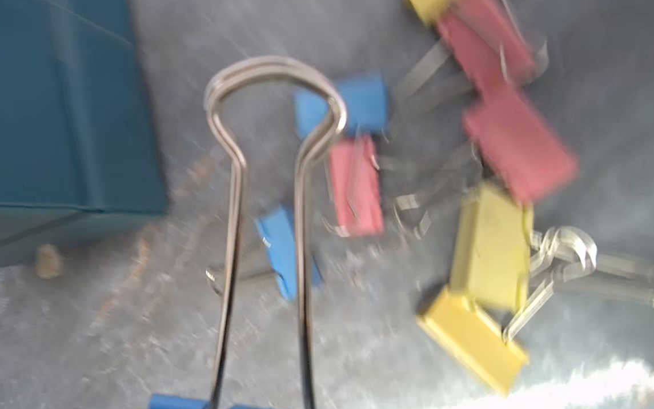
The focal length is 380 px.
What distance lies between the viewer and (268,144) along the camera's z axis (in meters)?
0.264

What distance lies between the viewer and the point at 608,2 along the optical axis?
228 mm

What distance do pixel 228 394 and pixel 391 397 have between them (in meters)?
0.112

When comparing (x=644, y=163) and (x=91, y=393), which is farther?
(x=91, y=393)

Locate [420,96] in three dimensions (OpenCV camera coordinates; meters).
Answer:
(0.051, -0.058, 0.245)

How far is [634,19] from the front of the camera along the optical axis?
0.225m

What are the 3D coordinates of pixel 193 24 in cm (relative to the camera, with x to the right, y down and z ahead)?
(-10.1, -12.4, 28.2)

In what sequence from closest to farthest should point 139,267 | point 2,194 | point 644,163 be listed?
point 2,194 < point 644,163 < point 139,267

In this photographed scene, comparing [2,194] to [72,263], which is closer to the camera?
[2,194]

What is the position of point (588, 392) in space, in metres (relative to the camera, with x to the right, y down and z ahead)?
(0.129, 0.090, 0.218)

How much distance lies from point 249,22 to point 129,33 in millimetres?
91

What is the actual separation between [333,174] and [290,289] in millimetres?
74

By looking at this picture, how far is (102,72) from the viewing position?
0.233 metres

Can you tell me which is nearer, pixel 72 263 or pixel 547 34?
pixel 547 34

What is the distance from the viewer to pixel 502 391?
8.22 inches

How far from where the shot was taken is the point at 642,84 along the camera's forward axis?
8.76 inches

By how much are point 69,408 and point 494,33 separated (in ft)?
1.321

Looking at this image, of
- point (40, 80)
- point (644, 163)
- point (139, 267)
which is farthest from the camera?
point (139, 267)

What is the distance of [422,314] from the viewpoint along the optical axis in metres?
0.237

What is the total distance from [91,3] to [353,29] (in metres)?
0.170

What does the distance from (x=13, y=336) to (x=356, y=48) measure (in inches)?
14.99

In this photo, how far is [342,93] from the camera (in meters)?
0.235

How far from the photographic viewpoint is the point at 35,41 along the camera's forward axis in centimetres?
18.7
